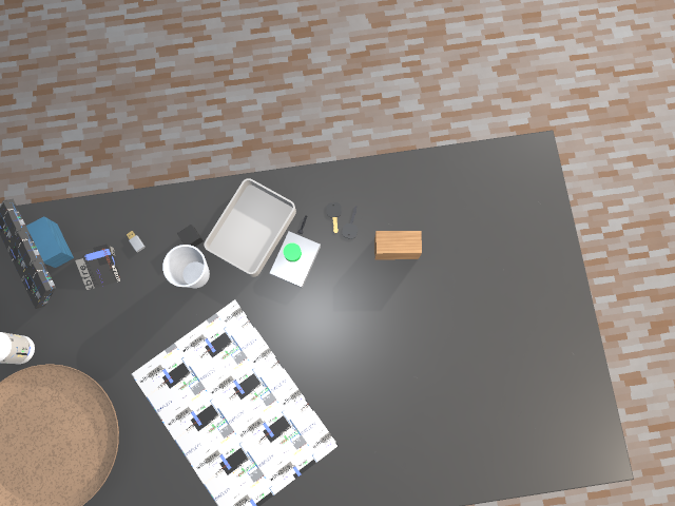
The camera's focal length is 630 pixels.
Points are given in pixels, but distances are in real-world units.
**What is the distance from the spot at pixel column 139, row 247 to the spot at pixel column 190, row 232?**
3.8 inches

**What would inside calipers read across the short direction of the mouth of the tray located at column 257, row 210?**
3.8 inches

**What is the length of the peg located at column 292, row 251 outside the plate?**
0.6 inches

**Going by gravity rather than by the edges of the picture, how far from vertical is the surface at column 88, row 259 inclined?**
61 deg

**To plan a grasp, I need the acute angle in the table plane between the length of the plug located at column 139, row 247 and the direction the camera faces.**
34 deg

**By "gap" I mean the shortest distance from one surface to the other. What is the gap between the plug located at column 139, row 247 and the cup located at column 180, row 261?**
3.0 inches

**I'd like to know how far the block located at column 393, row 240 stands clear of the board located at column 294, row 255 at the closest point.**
3.7 inches

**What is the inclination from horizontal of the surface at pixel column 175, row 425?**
0 deg

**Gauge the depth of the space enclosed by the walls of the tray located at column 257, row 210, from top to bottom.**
1.0 inches

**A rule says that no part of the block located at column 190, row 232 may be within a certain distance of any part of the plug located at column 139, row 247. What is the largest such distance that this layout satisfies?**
2.5 inches

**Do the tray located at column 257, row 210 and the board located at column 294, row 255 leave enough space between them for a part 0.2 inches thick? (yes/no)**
yes

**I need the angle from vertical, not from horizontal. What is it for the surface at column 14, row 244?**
41 deg

